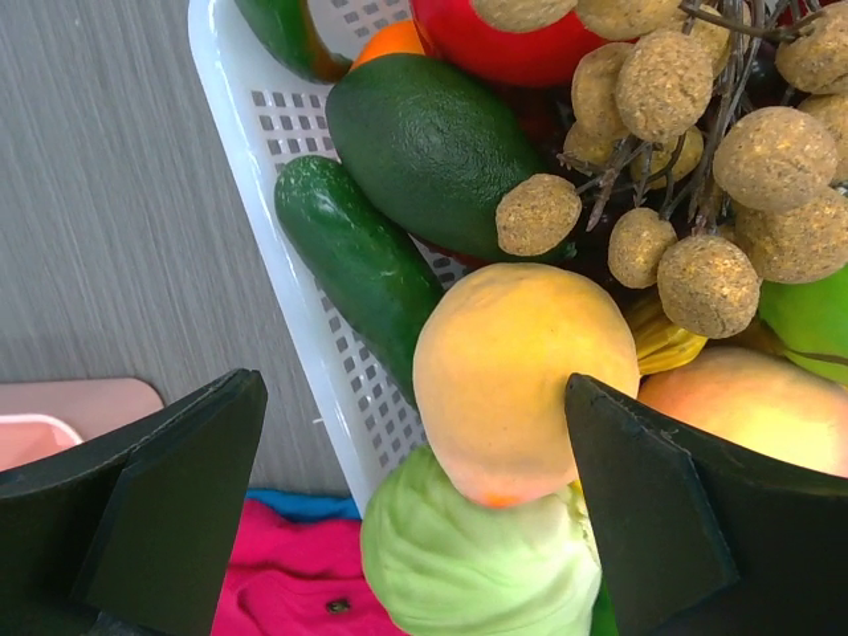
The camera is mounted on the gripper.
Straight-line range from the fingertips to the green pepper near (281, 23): 14.7 cm.
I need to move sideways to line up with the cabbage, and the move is 1.3 cm to the right.
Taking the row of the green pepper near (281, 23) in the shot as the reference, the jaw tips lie below it.
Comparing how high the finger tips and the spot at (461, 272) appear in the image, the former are lower.
